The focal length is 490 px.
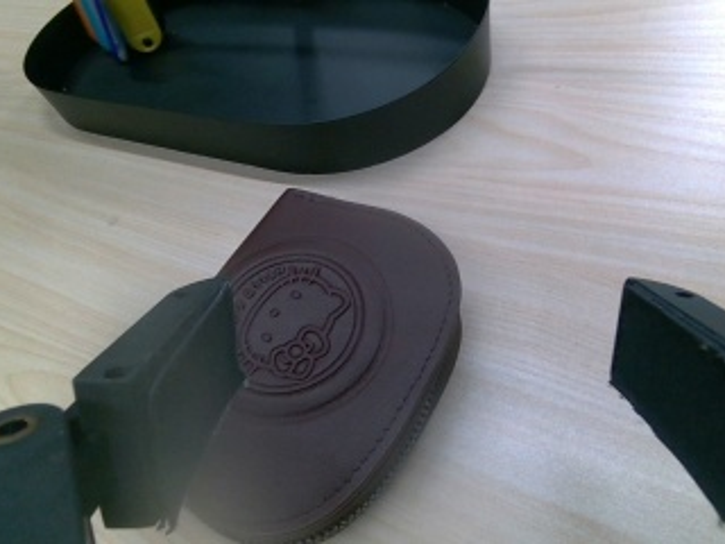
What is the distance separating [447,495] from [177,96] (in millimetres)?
268

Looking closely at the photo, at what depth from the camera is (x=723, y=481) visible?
0.227ft

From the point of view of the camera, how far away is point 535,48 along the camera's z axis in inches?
9.79

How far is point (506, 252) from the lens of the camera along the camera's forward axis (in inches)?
7.26

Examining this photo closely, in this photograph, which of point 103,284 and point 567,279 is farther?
point 103,284

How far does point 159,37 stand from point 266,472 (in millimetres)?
308

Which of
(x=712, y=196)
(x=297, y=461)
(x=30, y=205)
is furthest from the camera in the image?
(x=30, y=205)

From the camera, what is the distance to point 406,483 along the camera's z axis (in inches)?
5.77

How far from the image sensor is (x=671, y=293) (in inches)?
3.37

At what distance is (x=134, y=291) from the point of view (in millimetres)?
216

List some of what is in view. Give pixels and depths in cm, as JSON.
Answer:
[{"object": "brown pouch", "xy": [338, 375], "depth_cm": 14.2}]

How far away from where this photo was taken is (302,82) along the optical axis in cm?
27.5

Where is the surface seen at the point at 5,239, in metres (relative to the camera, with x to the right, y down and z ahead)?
(-0.183, -0.017, 0.258)

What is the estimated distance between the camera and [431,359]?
0.458ft

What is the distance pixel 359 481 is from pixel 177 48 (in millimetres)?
315

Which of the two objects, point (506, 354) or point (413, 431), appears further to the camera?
point (506, 354)

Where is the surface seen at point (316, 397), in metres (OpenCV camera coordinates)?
(-0.013, 0.036, 0.140)

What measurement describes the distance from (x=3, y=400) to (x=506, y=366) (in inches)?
7.61
